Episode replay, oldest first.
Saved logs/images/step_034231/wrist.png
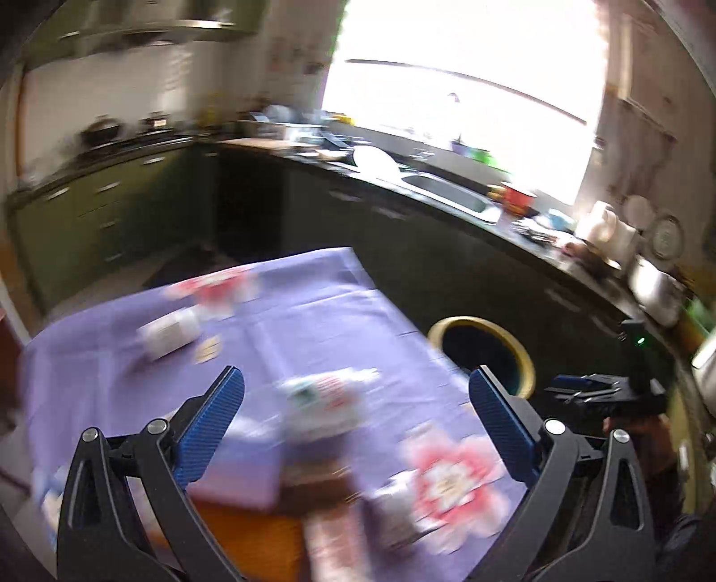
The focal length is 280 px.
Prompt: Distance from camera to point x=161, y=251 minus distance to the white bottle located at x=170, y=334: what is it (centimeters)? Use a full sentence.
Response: From the camera, point x=161, y=251 is more distant than the white bottle located at x=170, y=334 by 120.7 cm.

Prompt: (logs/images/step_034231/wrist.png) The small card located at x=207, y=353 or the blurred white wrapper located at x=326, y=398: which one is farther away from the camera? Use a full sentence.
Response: Between the small card located at x=207, y=353 and the blurred white wrapper located at x=326, y=398, the more distant from the lens is the small card.

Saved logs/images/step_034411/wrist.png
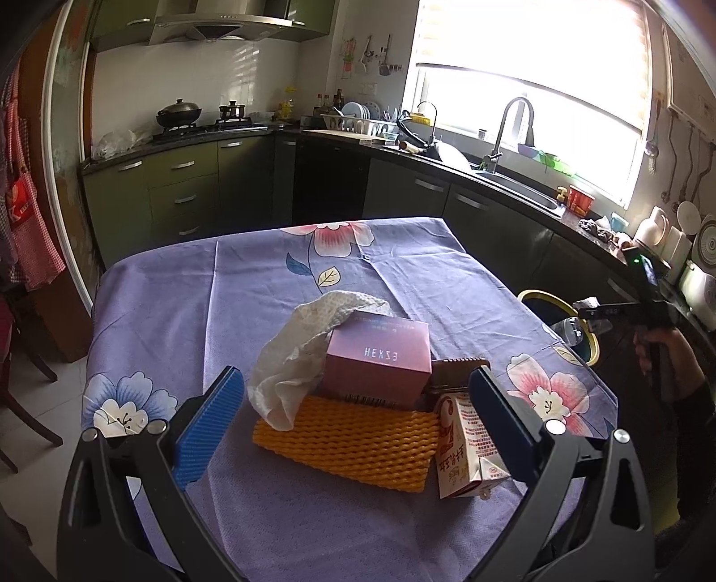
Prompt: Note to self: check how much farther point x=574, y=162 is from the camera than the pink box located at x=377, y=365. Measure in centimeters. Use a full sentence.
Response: Compared with the pink box located at x=377, y=365, point x=574, y=162 is farther from the lens by 73.9 cm.

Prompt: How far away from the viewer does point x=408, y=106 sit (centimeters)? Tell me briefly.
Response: In camera coordinates, point x=408, y=106 has a depth of 144.0 cm.

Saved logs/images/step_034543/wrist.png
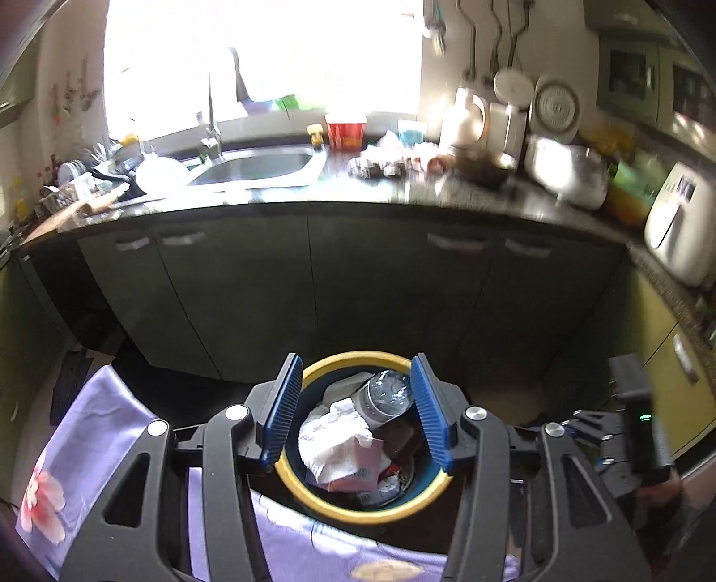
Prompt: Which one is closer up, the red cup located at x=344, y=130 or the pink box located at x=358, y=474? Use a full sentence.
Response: In the depth comparison of the red cup located at x=344, y=130 and the pink box located at x=358, y=474, the closer one is the pink box.

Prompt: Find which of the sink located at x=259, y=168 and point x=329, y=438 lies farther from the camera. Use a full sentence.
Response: Of the sink located at x=259, y=168 and point x=329, y=438, the more remote from the camera is the sink located at x=259, y=168.

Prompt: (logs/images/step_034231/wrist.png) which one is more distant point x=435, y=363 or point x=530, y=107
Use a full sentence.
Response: Given point x=435, y=363 and point x=530, y=107, the farther one from the lens is point x=530, y=107.

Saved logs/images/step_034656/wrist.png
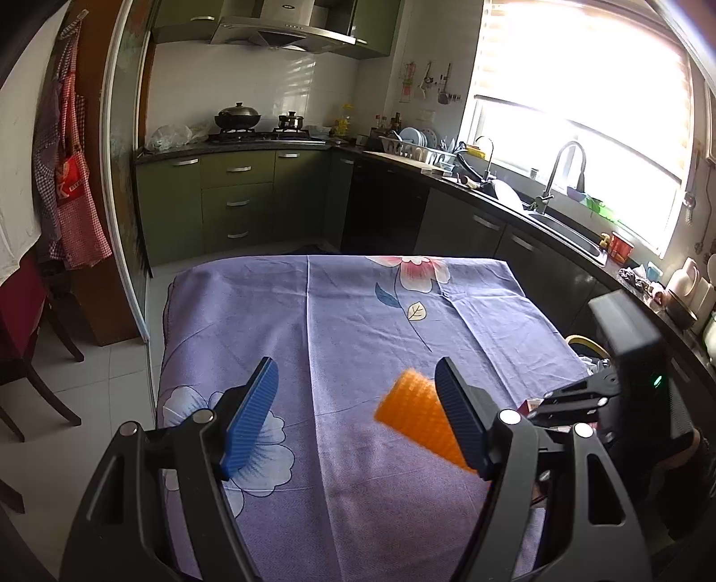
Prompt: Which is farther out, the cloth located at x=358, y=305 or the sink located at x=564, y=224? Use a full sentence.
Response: Comparing the sink located at x=564, y=224 and the cloth located at x=358, y=305, the more distant object is the sink.

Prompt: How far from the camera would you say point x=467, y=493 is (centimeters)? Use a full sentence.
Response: In this image, the depth of point x=467, y=493 is roughly 19.4 cm.

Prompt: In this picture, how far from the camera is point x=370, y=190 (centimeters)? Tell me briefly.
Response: Measured from the camera, point x=370, y=190 is 147.7 cm away.

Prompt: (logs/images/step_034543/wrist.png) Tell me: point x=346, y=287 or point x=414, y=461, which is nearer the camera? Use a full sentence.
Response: Between point x=346, y=287 and point x=414, y=461, the lens is nearest to point x=414, y=461.

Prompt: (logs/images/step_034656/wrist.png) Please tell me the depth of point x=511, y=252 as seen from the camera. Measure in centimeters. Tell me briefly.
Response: The distance between the lens and point x=511, y=252 is 90.9 cm.

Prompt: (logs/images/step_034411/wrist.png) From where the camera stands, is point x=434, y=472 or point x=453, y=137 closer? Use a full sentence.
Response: Measured from the camera, the closer of point x=434, y=472 and point x=453, y=137 is point x=434, y=472.

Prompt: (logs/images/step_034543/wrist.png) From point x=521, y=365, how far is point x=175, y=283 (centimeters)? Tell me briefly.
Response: Point x=521, y=365 and point x=175, y=283 sit about 117.0 cm from each other.

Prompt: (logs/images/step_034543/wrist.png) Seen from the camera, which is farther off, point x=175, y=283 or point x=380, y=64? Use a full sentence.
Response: Of the two, point x=175, y=283 and point x=380, y=64, the farther is point x=380, y=64.

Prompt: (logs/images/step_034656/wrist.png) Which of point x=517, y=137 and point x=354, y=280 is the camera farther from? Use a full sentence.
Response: Of the pair point x=517, y=137 and point x=354, y=280, the one farther out is point x=517, y=137.

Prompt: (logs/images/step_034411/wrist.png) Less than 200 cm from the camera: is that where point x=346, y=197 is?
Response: Yes.

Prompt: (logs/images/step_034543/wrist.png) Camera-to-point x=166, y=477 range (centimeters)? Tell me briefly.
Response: Point x=166, y=477 appears at a camera distance of 4.6 cm.

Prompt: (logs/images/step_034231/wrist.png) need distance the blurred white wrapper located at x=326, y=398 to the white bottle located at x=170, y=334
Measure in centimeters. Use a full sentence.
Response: Taking depth into account, the blurred white wrapper located at x=326, y=398 and the white bottle located at x=170, y=334 are 21.4 cm apart.

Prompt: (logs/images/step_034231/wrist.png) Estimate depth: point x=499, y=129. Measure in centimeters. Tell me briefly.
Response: The distance between the lens and point x=499, y=129 is 102.1 cm.

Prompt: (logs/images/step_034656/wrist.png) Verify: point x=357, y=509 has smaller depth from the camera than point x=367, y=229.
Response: Yes.

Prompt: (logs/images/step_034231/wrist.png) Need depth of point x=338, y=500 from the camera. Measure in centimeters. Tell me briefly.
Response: The z-distance from the camera to point x=338, y=500 is 17.1 cm.

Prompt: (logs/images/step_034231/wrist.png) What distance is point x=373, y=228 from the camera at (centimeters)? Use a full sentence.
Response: Relative to the camera, point x=373, y=228 sits at a depth of 92.6 cm.

